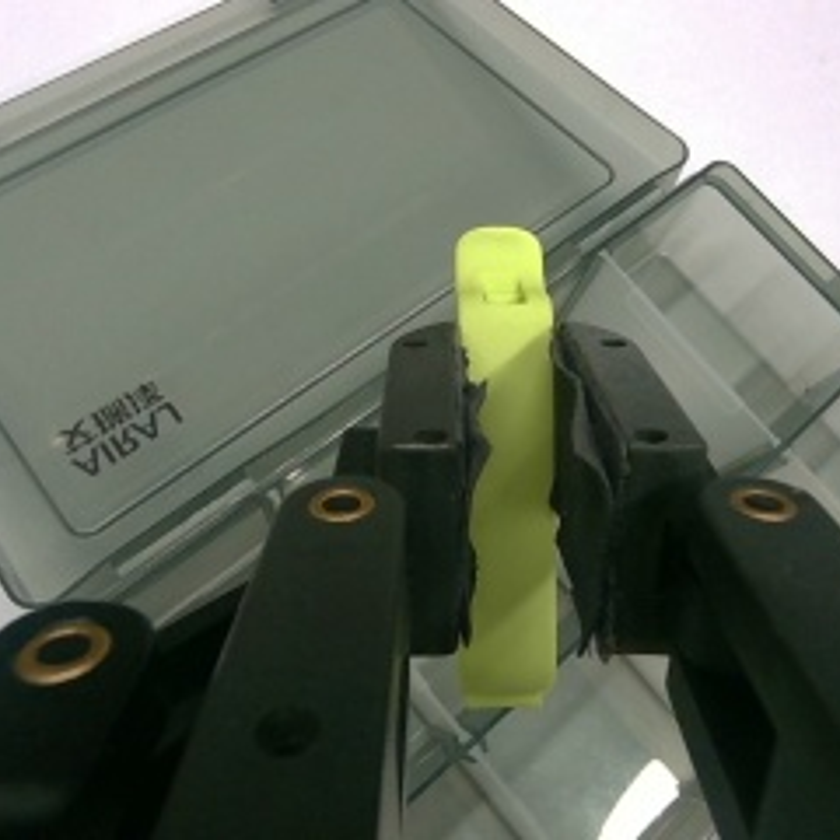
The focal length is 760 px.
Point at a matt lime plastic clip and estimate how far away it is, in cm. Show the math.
Position in the image: (509, 659)
Opposite edges: (504, 229), (508, 704)
Span in pixels = √((508 − 504)² + (704 − 229)²) = 475 px
Physical span ≈ 6.3 cm
Depth = focal length × physical span ÷ span in pixels = 760 × 6.3 ÷ 475 = 10.1 cm
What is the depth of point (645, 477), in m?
0.08
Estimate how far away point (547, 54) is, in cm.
23.4
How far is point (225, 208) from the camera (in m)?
0.22
